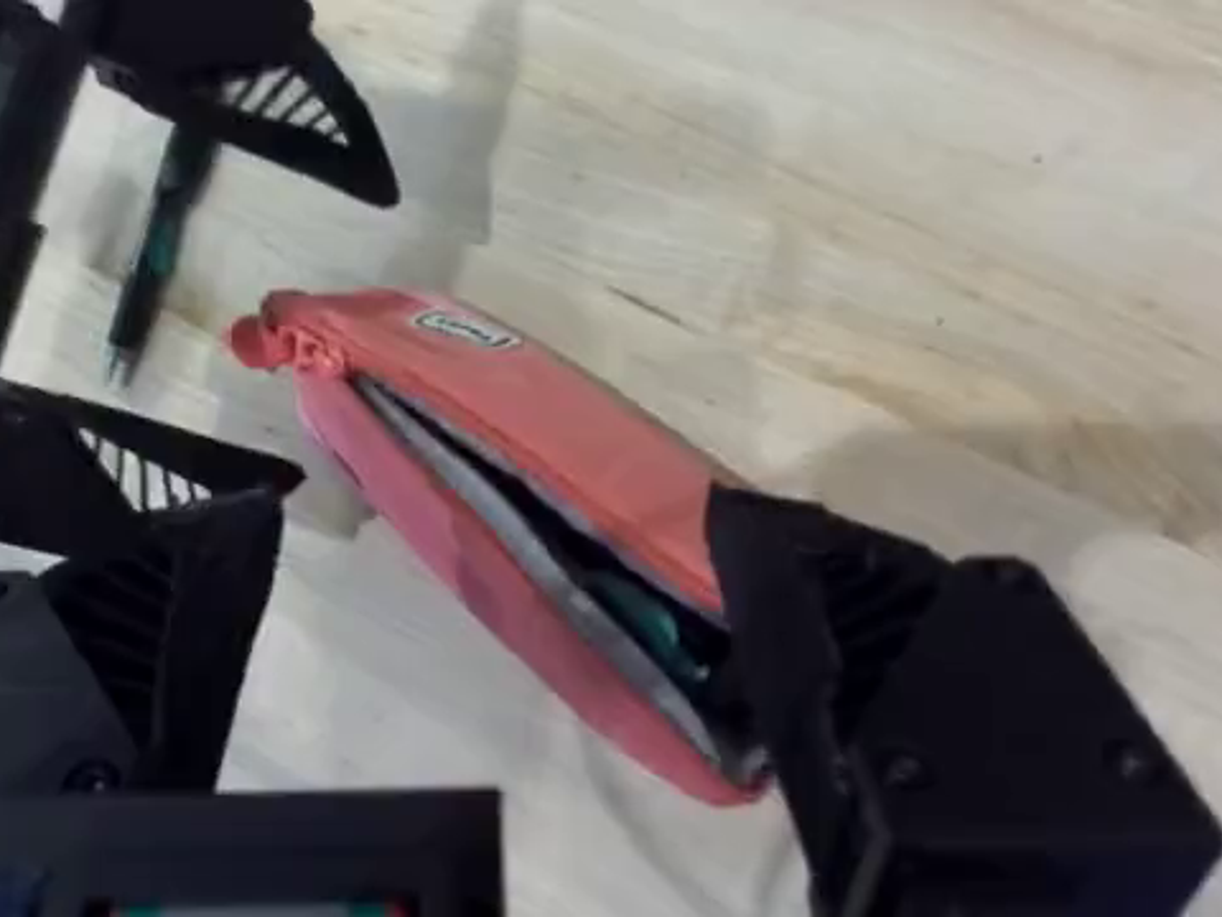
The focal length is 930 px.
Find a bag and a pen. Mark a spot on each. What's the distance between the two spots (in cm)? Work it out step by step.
Bag: pixel (535, 485), depth ≈ 26.4 cm
Pen: pixel (179, 199), depth ≈ 42.0 cm
Difference in the image plane ≈ 19.5 cm
Depth difference = 42.0 - 26.4 = 15.6 cm
Distance = √(difference in the image plane² + depth difference²) = √(19.5² + 15.6²) = 25.0 cm
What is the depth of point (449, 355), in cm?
29.3
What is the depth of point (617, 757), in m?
0.349
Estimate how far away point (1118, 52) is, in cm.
30.5
